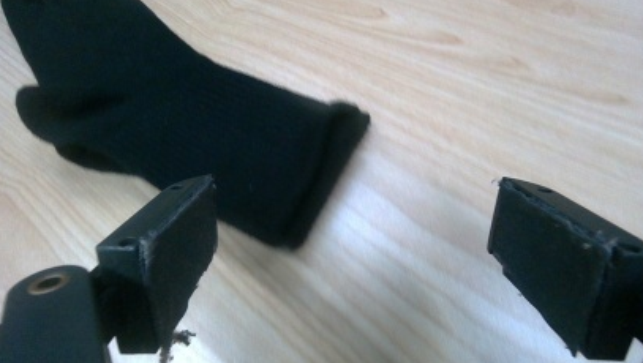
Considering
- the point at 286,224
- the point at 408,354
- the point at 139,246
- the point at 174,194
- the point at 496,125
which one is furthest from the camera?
the point at 496,125

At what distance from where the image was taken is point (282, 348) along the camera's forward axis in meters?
0.120

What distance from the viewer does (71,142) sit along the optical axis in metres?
0.167

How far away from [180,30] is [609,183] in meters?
0.246

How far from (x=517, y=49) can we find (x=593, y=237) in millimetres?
156

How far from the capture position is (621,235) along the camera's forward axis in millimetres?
65

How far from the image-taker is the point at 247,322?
125 mm

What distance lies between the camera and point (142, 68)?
0.192 m

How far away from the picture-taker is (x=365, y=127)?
0.164 meters

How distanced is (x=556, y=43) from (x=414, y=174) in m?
0.118

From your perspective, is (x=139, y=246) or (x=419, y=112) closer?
(x=139, y=246)

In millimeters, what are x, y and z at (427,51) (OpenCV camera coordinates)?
(59, -73, 191)

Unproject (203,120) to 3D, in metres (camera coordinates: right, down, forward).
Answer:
(-0.059, -0.030, 0.169)

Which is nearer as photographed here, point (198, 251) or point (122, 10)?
point (198, 251)

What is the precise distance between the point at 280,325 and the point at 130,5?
0.742 ft

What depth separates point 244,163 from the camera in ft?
0.507

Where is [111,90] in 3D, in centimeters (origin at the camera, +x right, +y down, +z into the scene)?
(-11.5, -5.0, 18.5)

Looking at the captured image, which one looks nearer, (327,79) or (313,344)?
(313,344)

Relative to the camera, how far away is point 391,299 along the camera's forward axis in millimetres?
126

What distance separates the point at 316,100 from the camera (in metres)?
0.171

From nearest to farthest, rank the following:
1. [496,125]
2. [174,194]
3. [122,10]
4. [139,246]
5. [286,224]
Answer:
[139,246], [174,194], [286,224], [496,125], [122,10]

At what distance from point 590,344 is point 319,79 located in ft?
0.519

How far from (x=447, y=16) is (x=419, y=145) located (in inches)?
3.92
